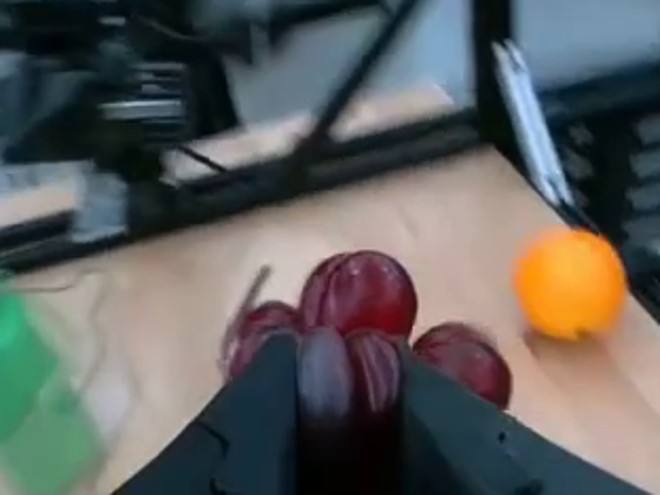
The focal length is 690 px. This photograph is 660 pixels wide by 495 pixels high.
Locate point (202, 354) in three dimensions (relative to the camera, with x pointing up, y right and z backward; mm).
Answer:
(-88, -106, -558)

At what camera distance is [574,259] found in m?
0.484

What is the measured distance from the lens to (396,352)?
0.100 meters

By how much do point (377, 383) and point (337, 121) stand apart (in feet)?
2.060

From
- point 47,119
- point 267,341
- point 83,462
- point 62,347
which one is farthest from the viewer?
point 62,347

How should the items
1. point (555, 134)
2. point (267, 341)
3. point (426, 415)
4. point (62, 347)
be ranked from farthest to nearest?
point (555, 134), point (62, 347), point (267, 341), point (426, 415)

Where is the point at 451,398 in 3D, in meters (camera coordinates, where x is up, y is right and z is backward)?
(-0.018, 0.014, -0.083)

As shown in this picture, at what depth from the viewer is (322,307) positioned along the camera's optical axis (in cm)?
11.8

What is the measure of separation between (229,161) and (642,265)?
1.393 ft

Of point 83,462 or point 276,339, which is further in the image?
point 83,462

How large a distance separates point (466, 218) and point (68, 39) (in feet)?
1.250

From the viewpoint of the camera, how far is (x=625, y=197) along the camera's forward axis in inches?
31.45

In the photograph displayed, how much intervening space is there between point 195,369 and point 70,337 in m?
0.135

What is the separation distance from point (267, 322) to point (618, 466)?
0.381 meters

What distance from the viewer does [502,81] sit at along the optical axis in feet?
2.200

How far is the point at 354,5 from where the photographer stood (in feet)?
3.381

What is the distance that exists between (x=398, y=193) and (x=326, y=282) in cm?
58.3

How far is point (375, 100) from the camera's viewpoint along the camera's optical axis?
0.835m

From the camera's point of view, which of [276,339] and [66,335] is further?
[66,335]

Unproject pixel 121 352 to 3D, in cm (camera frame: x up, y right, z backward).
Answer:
(-8.9, -17.8, -57.2)

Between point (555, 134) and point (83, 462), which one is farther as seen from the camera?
point (555, 134)

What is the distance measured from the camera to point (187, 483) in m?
0.061

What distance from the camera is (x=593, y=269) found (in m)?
0.479
